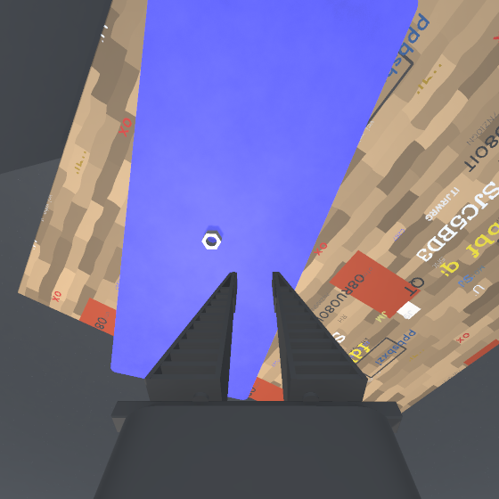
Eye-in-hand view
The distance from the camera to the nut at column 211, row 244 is 44.6 cm.
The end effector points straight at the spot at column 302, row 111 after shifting 6.1 cm to the right and 7.9 cm up.
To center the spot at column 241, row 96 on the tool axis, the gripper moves 1.7 cm to the left and 9.6 cm up.
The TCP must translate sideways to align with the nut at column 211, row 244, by 6.4 cm to the left.
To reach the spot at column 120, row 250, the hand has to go left.
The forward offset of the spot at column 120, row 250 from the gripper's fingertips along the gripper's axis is 26.4 cm.
